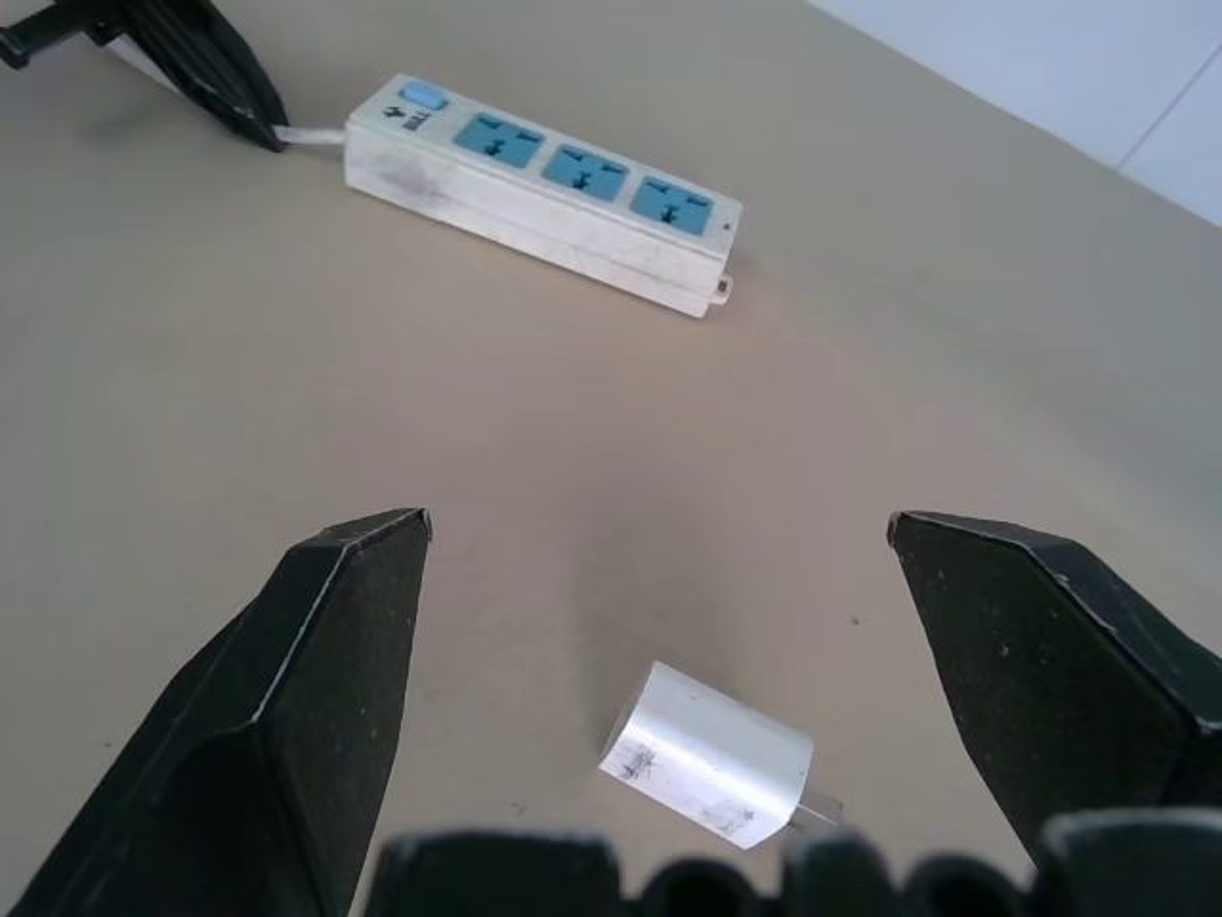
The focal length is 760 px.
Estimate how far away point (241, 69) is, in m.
0.328
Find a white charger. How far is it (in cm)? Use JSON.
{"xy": [707, 751], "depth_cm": 18.5}
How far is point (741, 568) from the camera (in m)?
0.261
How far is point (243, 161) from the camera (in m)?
0.330
